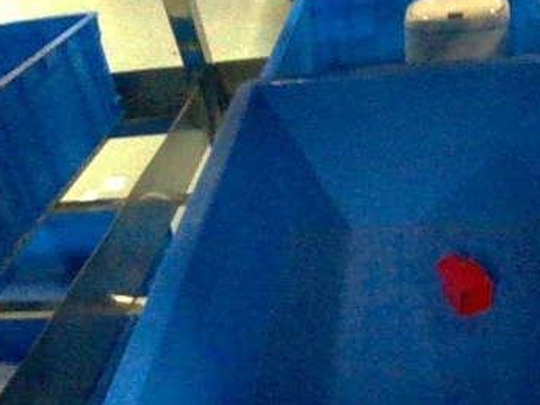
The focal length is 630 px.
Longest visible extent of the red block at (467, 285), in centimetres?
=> Probably 6.1 centimetres.
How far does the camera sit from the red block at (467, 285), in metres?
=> The depth is 0.562 metres.
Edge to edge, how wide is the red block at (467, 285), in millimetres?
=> That'd be about 41 millimetres.
